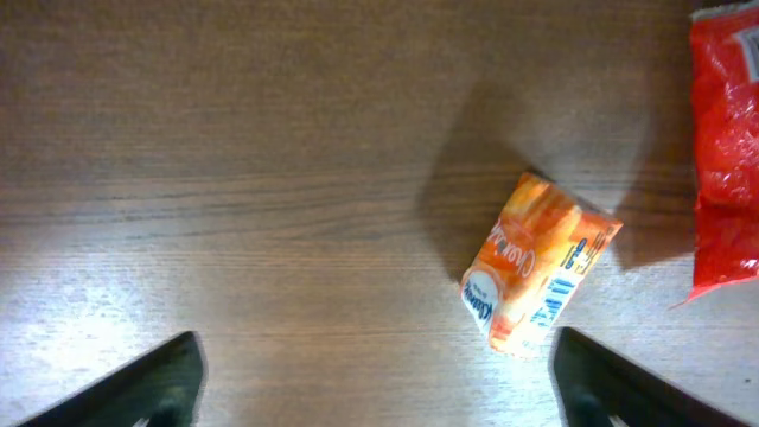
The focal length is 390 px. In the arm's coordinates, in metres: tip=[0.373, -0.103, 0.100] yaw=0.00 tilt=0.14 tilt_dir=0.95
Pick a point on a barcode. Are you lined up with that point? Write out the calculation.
Barcode: pixel (560, 290)
Spot straight below the gripper: (362, 207)
Gap right in the image ≈ 0.082 m
Gap up in the image ≈ -0.020 m
Image right, in the arm's axes = (cos(yaw), sin(yaw)) = (cos(0.00), sin(0.00)) = (1.000, 0.000)
Image up, in the arm's axes = (-sin(yaw), cos(yaw)) = (0.000, 1.000)
Move = gap right × image right + gap up × image up = 0.082 × (1.000, 0.000) + (-0.020) × (0.000, 1.000) = (0.082, -0.020) m
Target = tip + move = (0.373, -0.103) + (0.082, -0.020) = (0.455, -0.123) m
Length of the move = √(0.082² + (-0.020)²) = 0.084 m
Lined up (within 0.02 m)? 0.084 ≥ 0.02, so no
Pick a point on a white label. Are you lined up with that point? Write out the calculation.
White label: pixel (480, 290)
Spot straight below the gripper: (362, 207)
Gap right in the image ≈ 0.058 m
Gap up in the image ≈ -0.036 m
Image right, in the arm's axes = (cos(yaw), sin(yaw)) = (cos(0.00), sin(0.00)) = (1.000, 0.000)
Image up, in the arm's axes = (-sin(yaw), cos(yaw)) = (0.000, 1.000)
Move = gap right × image right + gap up × image up = 0.058 × (1.000, 0.000) + (-0.036) × (0.000, 1.000) = (0.058, -0.036) m
Target = tip + move = (0.373, -0.103) + (0.058, -0.036) = (0.431, -0.139) m
Length of the move = √(0.058² + (-0.036)²) = 0.068 m
Lined up (within 0.02 m)? 0.068 ≥ 0.02, so no
